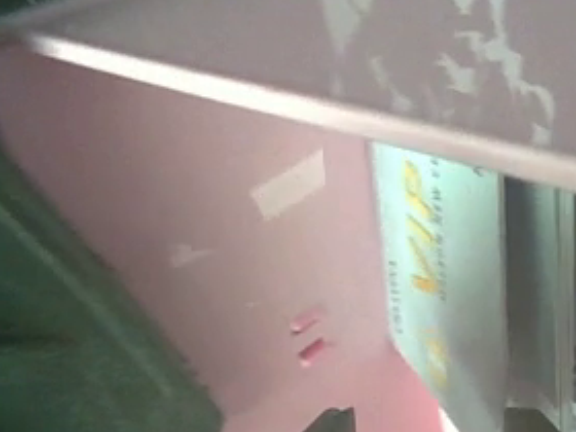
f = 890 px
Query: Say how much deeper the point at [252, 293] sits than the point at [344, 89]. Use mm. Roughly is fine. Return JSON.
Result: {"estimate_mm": 77}
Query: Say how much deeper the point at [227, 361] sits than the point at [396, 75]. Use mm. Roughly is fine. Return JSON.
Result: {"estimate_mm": 76}
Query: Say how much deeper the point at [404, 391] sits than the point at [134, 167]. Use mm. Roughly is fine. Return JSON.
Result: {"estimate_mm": 57}
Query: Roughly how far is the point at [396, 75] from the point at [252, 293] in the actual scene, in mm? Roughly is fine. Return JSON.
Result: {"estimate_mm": 82}
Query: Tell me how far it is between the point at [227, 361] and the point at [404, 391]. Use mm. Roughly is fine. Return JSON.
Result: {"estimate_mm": 52}
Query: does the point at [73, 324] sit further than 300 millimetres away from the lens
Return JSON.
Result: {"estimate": false}
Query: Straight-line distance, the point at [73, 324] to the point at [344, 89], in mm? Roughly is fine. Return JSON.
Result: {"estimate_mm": 68}
